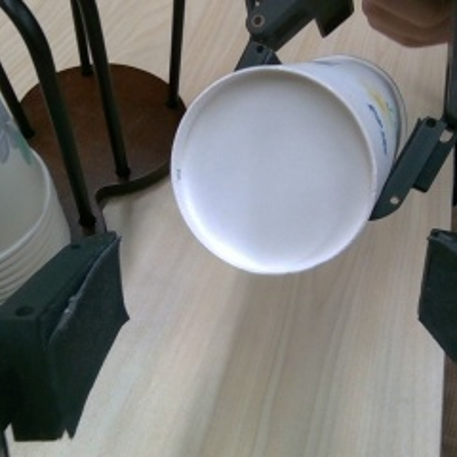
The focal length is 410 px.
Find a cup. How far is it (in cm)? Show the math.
Pixel: (292, 130)
Opposite edges: (277, 66), (306, 269)
Size in pixels = sqrt((306 - 277)^2 + (269 - 66)^2) = 205 px
Physical size: about 4.9 cm
Depth = focal length * physical size / size in pixels = 410 * 4.9 / 205 = 9.8 cm
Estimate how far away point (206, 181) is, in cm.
11.0
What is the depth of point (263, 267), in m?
0.108
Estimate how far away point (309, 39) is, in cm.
35.2
